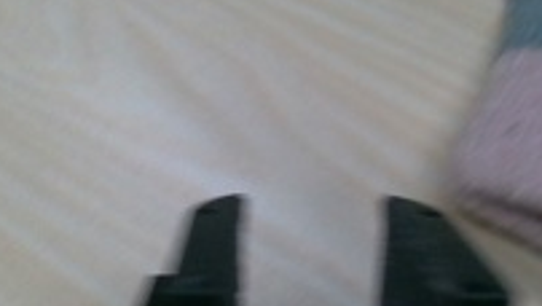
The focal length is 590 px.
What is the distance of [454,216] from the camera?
0.481 feet

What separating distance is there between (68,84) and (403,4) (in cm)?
10.4

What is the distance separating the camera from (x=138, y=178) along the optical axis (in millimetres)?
149

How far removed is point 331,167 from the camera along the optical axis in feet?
0.502

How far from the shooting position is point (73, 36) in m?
0.175

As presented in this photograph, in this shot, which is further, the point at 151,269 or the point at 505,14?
the point at 505,14

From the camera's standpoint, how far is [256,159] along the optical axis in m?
0.153

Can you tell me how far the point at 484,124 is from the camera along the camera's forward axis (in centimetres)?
13.8

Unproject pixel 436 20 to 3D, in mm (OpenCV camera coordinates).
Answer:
(50, -40, 184)

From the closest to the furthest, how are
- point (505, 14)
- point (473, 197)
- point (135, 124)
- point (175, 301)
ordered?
1. point (175, 301)
2. point (473, 197)
3. point (135, 124)
4. point (505, 14)

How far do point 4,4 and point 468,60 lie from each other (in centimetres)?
14.2

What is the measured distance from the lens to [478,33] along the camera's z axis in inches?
7.14

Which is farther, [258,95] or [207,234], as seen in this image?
[258,95]

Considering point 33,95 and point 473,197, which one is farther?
point 33,95

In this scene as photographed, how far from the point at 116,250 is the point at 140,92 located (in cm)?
4.8

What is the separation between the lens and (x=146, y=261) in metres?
0.136

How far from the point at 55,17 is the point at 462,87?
12.3cm

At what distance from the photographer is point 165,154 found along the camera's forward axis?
6.03 inches

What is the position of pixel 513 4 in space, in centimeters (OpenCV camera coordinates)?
(7.3, -4.4, 18.1)

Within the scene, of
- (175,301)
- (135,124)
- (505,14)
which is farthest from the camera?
(505,14)

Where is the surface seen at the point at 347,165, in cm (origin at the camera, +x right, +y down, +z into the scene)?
(2.0, 0.3, 15.4)

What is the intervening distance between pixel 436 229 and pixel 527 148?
0.181 ft

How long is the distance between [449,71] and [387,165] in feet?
0.128
